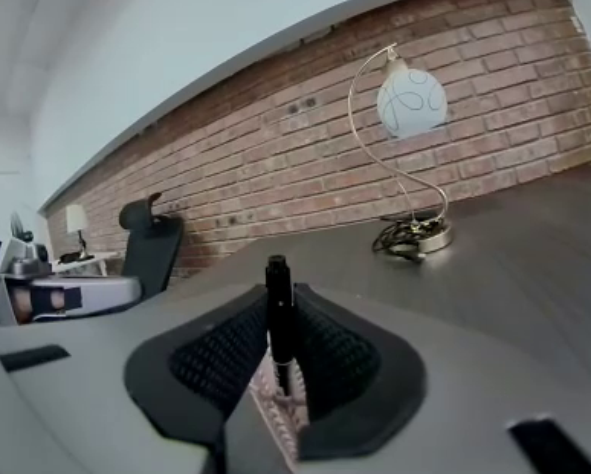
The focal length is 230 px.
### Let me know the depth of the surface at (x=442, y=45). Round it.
48cm.

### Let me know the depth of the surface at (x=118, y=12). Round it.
78cm.

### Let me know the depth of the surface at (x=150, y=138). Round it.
107cm.

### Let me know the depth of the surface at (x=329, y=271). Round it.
46cm.

